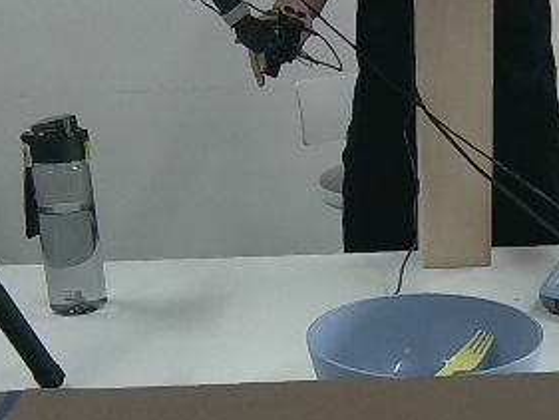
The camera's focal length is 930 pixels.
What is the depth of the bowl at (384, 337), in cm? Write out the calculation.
Actual size ≈ 19.6 cm
Edges: (307, 337), (541, 332)
Size in pixels = √((541 - 307)² + (337 - 332)²) = 234 px
Distance = focal length · actual size / size in pixels = 930 · 19.6 / 234 = 77.9 cm
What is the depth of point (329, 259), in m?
1.307
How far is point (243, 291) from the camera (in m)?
1.182
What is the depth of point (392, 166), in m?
1.413
